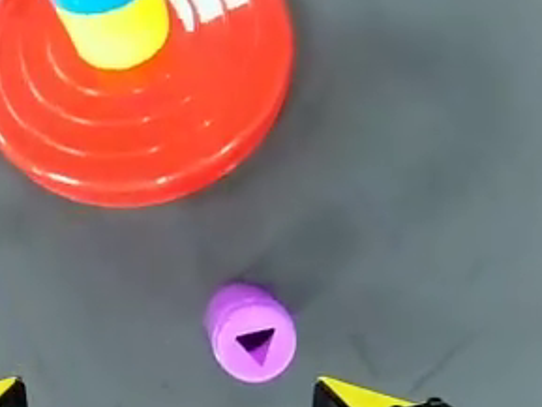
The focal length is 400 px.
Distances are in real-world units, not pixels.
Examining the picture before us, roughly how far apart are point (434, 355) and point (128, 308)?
169mm

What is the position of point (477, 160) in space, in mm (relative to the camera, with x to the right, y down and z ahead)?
(128, -29, 219)

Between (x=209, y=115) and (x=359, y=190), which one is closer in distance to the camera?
(x=209, y=115)

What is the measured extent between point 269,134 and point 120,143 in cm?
7.4

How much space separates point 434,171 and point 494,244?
6.0 cm

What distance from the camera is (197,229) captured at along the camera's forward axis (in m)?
0.188

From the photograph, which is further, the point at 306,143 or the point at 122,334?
the point at 306,143

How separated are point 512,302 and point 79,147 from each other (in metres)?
0.261

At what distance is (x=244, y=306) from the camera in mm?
137

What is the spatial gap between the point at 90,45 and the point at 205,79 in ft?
0.177

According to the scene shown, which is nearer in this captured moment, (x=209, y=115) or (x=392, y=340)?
(x=209, y=115)

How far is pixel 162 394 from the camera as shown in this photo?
0.573ft

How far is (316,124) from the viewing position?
204mm

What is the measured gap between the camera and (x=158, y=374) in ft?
0.576

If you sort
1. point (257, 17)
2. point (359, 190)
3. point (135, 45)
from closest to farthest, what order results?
point (135, 45) < point (257, 17) < point (359, 190)

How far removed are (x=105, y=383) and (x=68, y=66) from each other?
0.159m

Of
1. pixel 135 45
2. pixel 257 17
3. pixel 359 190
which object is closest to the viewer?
pixel 135 45

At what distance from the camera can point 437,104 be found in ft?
0.718

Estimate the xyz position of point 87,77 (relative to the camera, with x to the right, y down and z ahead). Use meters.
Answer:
(-0.082, -0.061, 0.165)

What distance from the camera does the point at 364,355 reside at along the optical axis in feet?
0.640

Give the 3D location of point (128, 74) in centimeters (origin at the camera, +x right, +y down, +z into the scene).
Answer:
(-6.3, -6.2, 16.9)

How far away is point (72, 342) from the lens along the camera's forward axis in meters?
0.170

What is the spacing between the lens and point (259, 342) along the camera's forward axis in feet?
0.462
